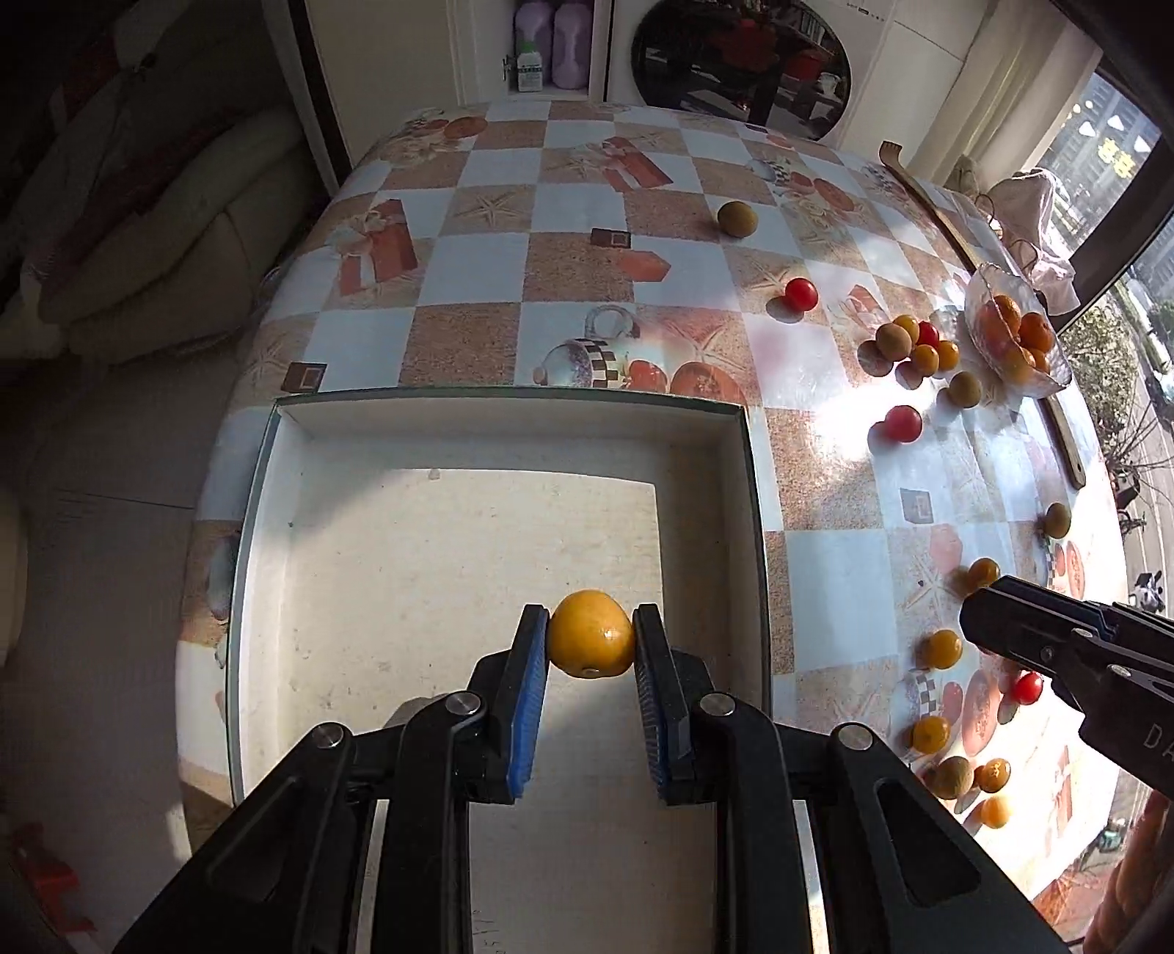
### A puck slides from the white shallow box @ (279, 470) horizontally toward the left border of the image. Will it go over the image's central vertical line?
No.

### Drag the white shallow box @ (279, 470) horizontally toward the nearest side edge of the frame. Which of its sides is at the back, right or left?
Right.

